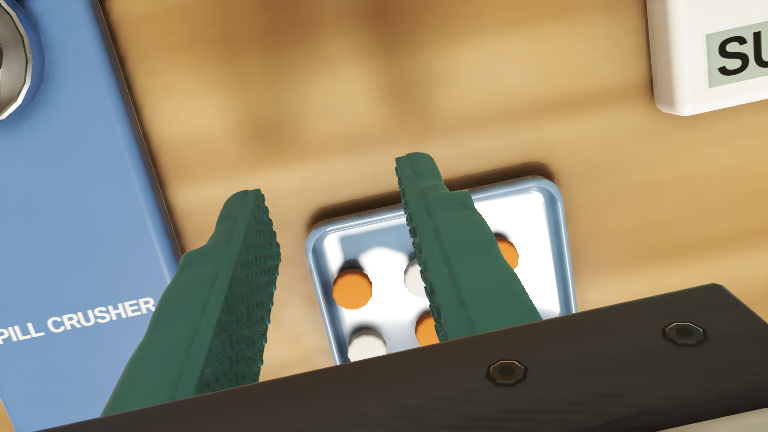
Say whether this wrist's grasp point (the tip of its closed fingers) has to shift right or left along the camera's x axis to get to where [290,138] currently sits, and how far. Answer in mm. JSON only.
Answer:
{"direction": "left", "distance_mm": 20}

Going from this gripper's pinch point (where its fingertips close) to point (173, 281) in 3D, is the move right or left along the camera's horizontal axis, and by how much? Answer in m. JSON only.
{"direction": "left", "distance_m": 0.032}

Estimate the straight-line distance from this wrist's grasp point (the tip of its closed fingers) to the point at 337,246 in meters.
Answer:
0.050

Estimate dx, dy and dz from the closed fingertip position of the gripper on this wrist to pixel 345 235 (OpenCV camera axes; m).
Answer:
(0.000, 0.010, 0.046)

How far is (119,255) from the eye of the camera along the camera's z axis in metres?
0.219

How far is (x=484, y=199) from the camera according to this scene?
230mm

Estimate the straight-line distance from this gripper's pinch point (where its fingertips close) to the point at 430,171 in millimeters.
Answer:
37

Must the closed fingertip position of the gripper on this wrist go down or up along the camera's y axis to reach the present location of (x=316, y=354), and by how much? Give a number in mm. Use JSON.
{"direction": "down", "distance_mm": 61}

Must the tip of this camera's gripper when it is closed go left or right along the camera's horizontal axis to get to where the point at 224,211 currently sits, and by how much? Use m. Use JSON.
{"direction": "left", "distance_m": 0.030}

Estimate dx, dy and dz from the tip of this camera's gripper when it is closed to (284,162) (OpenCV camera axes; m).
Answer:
(-0.023, -0.018, 0.041)

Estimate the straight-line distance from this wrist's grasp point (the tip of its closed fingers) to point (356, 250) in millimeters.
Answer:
51

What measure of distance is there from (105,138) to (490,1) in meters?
0.144

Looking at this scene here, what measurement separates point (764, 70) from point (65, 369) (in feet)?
0.907

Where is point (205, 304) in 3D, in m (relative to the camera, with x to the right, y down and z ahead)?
(-0.036, 0.018, 0.120)

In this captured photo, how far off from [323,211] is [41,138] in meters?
0.102

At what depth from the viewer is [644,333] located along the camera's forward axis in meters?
0.069

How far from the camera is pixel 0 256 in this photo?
21.7 centimetres

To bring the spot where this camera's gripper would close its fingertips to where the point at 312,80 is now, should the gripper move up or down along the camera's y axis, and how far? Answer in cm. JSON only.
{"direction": "up", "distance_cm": 4.7}

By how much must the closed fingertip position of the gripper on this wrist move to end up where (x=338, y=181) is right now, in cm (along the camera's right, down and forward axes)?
(-0.3, -1.1, 4.3)

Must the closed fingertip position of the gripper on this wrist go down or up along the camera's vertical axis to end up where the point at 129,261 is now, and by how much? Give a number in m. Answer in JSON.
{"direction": "down", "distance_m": 0.020}
